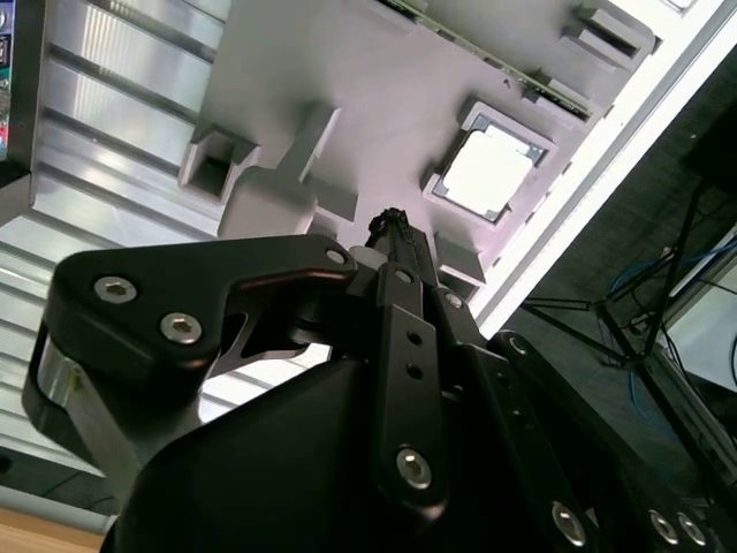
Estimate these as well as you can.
20 in: is the cpu seen at <489, 173> farther than that from the camera?
A) Yes B) No
Answer: B
what is distance of the holder seen at <347, 69> to the camera
A) 14.6 in B) 10.3 in
Answer: B
From the camera's point of view, is the point at <609, 460> or the point at <646, 166> farther away?
A) the point at <646, 166> B) the point at <609, 460>
Answer: A
Find the depth of the point at <678, 126>.
A) 110.6 in B) 25.9 in C) 68.1 in D) 42.0 in
Answer: D
camera distance: the point at <396, 201> less than the point at <576, 50>?
A) No B) Yes
Answer: A
How much deeper does the point at <578, 317> sit in the image than the point at <57, 101>?
A) 39.6 in B) 64.2 in
Answer: A
how far is it the point at <396, 201> to the cpu seen at <489, 173>
A) 2.5 in B) 1.4 in C) 0.8 in D) 4.4 in
Answer: A
